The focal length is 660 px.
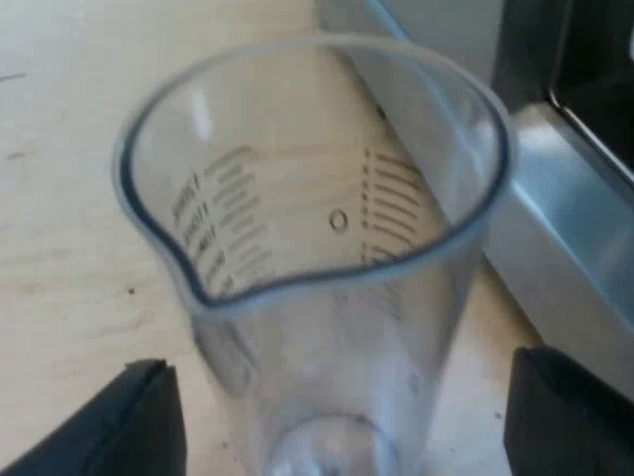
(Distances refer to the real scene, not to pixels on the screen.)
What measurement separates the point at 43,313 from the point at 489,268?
0.145m

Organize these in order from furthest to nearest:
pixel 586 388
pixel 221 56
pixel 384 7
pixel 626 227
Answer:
pixel 221 56
pixel 384 7
pixel 626 227
pixel 586 388

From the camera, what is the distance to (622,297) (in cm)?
14.6

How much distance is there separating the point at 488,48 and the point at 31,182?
177 millimetres

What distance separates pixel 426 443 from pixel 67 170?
0.173 meters

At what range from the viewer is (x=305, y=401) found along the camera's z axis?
0.185 m

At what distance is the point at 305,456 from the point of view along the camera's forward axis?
177 mm

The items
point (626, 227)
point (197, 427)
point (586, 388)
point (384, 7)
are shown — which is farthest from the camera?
point (384, 7)

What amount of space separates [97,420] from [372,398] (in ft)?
0.349

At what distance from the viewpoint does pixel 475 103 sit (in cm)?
19.1

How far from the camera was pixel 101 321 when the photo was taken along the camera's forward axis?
0.692ft

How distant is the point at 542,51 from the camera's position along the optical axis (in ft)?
0.583

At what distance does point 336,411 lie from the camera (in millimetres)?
185

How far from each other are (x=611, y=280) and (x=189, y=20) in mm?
263

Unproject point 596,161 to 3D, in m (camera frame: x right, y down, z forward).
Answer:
(0.071, -0.019, 0.171)

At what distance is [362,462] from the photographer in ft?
0.575

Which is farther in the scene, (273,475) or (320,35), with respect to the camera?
(320,35)

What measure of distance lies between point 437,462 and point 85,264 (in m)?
0.133

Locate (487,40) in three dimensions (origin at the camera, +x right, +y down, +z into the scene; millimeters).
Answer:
(45, -52, 178)

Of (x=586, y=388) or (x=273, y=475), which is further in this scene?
(x=273, y=475)

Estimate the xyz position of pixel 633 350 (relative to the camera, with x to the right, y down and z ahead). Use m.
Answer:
(0.067, 0.024, 0.141)

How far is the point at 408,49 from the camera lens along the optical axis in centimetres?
22.4

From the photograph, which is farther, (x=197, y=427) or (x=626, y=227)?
(x=197, y=427)
